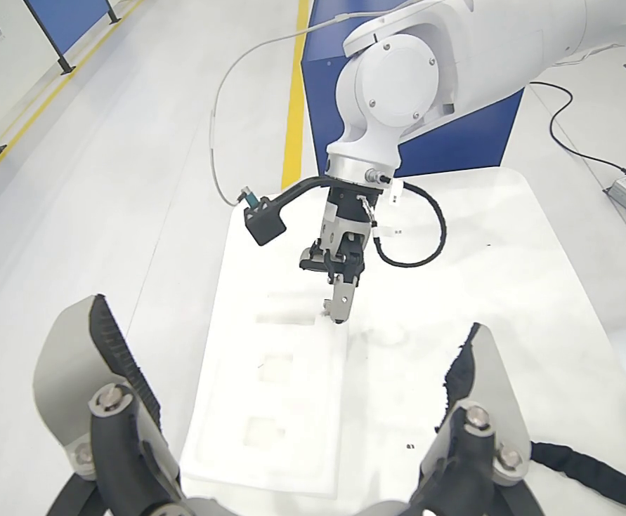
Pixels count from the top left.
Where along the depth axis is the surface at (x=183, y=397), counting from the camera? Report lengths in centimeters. 110.5 cm
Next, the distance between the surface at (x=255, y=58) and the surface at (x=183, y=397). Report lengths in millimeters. 2655 mm
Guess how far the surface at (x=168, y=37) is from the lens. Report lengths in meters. 3.554 m
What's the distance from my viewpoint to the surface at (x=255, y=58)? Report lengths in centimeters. 280.6 cm
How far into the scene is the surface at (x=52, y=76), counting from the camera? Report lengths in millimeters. 3460 mm
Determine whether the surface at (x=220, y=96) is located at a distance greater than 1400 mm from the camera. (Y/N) Y
